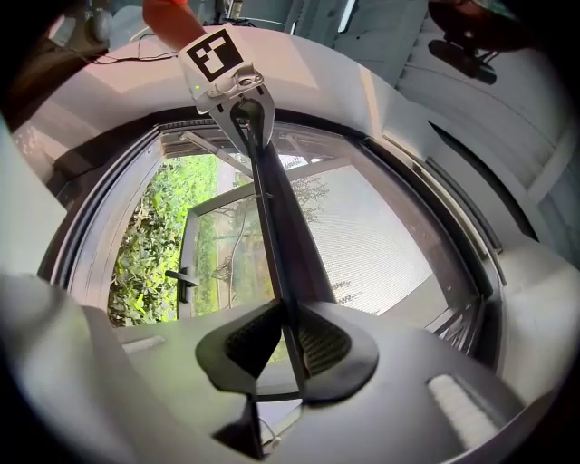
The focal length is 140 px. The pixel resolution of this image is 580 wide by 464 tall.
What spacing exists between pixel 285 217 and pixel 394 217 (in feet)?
1.397

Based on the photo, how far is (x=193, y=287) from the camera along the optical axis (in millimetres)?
385

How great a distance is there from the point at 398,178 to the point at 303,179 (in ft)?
1.142

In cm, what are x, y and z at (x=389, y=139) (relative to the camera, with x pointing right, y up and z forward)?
(45.3, 42.4, 47.3)

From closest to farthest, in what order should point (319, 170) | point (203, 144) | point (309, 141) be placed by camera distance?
point (203, 144)
point (309, 141)
point (319, 170)

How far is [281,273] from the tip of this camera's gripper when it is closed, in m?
0.020

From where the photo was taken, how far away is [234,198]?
21.69 inches

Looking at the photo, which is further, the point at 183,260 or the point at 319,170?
the point at 319,170

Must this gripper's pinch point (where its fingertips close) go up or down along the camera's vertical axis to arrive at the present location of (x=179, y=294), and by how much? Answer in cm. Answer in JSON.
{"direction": "down", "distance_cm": 14.5}

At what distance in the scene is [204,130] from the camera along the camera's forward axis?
313 mm

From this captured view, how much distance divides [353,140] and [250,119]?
453mm

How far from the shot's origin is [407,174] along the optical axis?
350mm

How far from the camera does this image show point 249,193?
1.801ft

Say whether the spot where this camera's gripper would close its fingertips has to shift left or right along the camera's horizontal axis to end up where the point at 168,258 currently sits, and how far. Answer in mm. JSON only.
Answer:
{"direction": "left", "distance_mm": 518}

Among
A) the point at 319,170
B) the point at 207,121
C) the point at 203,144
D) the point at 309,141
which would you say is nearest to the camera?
the point at 207,121

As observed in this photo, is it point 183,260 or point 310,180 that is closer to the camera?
point 183,260

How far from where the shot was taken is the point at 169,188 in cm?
52.4

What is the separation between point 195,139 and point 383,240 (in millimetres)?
655

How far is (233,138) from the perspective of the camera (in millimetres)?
186

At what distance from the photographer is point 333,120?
0.413 metres

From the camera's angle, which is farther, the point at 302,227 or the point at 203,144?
the point at 203,144

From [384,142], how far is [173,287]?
1124 millimetres

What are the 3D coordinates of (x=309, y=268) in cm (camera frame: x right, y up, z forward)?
(1.7, -3.2, 11.7)

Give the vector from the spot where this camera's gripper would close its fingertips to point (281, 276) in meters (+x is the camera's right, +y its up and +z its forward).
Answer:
(0.000, 0.014, 0.010)

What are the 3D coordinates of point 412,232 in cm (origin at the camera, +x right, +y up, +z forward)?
(37.2, 0.0, 33.4)

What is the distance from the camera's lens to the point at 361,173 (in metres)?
0.496

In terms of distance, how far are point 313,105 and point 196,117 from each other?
36.2 centimetres
